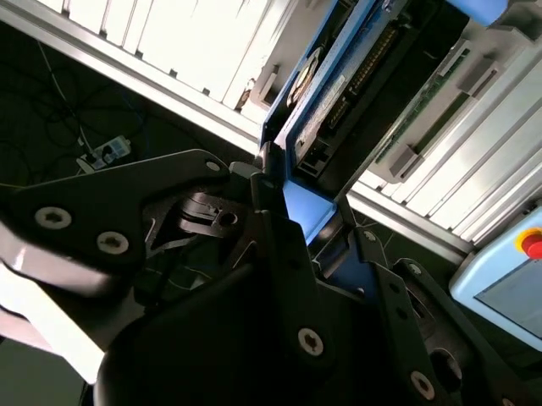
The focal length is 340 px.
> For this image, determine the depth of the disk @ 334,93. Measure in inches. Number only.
5.1
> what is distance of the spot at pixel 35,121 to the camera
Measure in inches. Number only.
50.6
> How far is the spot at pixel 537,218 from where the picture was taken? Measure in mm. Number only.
392
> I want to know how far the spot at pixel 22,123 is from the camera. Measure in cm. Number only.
129.2
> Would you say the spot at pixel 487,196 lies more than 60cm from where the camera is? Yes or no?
No.
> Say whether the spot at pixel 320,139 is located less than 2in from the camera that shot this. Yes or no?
No.
